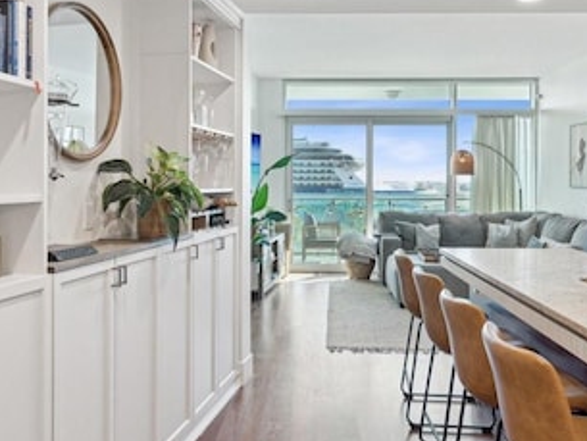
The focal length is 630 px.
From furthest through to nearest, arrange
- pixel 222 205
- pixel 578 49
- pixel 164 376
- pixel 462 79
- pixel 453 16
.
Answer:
pixel 462 79 → pixel 578 49 → pixel 453 16 → pixel 222 205 → pixel 164 376

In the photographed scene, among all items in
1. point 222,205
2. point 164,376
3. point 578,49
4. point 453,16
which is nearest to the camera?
point 164,376

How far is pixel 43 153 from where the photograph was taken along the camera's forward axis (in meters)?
1.97

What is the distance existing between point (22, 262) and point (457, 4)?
315 cm

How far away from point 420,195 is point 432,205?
21 cm

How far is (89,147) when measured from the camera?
2.76 m

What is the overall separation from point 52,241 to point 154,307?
51 centimetres

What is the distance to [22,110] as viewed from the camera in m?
1.95

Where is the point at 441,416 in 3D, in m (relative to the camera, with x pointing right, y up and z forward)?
(0.83, -1.09, 3.56)

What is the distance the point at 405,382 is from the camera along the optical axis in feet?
13.5

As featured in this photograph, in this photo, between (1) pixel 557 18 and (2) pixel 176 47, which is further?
(1) pixel 557 18

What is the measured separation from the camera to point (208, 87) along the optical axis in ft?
13.1

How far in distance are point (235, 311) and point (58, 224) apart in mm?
1692

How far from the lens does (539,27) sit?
5624mm

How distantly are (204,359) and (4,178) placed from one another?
5.74 feet

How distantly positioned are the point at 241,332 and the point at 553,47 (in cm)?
460

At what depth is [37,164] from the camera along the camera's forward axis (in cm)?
195

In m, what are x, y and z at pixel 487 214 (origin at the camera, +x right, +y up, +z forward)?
(2.48, 0.09, 7.96)

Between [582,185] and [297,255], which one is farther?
[297,255]

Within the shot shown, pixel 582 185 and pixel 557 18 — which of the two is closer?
pixel 557 18

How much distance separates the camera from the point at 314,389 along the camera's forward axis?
3.98 meters

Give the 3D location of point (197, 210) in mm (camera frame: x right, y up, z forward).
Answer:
(-479, 54, 3147)

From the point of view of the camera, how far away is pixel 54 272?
1.99 metres
